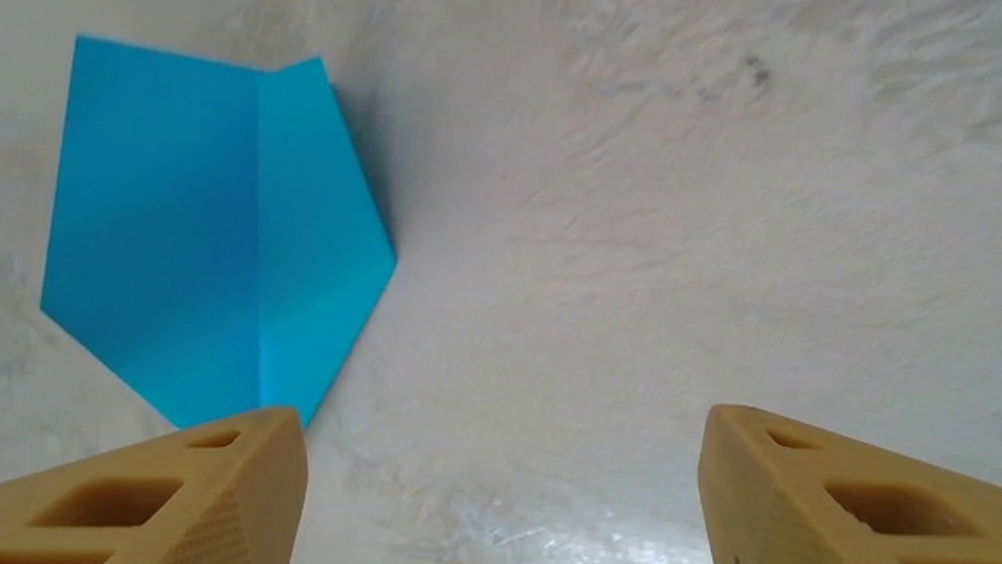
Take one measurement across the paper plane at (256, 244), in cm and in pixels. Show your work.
True span ≈ 12.3 cm
Endpoints: (51, 223), (394, 259)
Apparent span = √((394 - 51)² + (259 - 223)²) = 345 px
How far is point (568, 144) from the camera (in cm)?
23.2
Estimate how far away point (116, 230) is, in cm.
25.1
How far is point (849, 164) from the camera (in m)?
0.185
